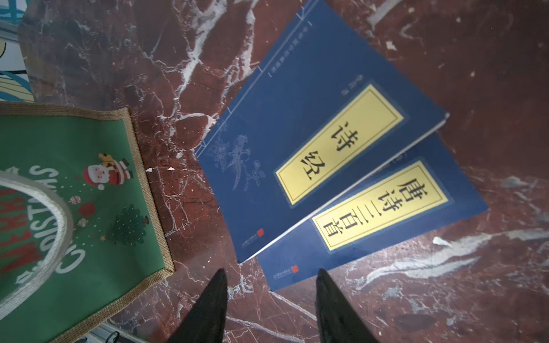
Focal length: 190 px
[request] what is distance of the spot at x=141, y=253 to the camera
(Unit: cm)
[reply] It's roughly 28.7 centimeters from the lens.
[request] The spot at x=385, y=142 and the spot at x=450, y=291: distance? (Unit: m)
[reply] Looks like 0.122 meters.
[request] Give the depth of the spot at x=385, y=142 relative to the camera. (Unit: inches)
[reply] Looks like 4.7 inches.
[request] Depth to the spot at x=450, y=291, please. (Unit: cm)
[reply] It's about 14.4 centimeters away.
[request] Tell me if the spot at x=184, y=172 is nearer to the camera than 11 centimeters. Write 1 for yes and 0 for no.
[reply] 0
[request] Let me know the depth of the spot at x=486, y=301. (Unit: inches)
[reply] About 5.3 inches from the camera.
